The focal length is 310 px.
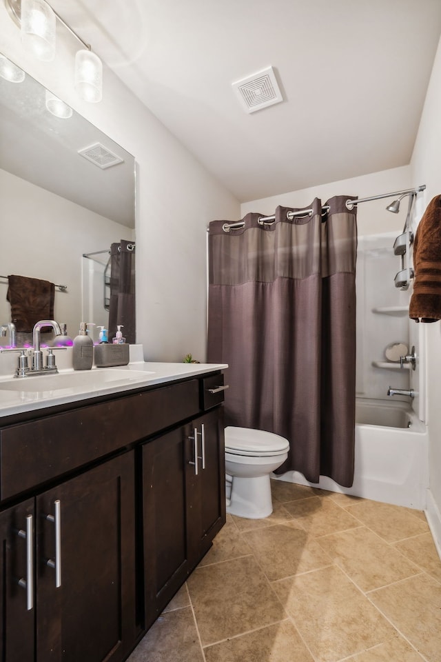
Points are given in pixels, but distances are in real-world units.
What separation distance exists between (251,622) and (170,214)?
6.54 feet

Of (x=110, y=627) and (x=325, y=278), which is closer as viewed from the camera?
(x=110, y=627)

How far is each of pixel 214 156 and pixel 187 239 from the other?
2.13ft

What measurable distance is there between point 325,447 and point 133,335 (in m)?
1.39

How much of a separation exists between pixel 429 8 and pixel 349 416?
191cm

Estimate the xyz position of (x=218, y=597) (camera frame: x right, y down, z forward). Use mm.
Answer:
(-9, 986, 1163)

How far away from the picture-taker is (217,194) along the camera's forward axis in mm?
2566

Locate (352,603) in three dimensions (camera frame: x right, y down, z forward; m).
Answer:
(0.48, 0.98, 1.14)

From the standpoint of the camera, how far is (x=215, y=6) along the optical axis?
1256mm

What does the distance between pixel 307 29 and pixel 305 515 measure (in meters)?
2.33

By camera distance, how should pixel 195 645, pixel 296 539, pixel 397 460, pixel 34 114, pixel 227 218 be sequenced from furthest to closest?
1. pixel 227 218
2. pixel 397 460
3. pixel 296 539
4. pixel 34 114
5. pixel 195 645

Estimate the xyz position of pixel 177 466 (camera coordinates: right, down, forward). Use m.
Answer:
(-0.15, 0.47, 1.08)

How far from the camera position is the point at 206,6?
1.25 m

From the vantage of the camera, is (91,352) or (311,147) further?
(311,147)

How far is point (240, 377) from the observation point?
2211 millimetres

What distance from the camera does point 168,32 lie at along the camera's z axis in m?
1.35

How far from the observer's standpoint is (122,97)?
1.62m

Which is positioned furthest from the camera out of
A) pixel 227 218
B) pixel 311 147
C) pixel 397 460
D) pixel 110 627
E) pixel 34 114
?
pixel 227 218

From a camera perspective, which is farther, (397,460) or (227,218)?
(227,218)

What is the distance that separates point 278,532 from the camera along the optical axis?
5.13ft

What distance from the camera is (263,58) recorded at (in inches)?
58.0

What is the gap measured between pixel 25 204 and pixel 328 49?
58.9 inches

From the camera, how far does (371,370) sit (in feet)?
8.36
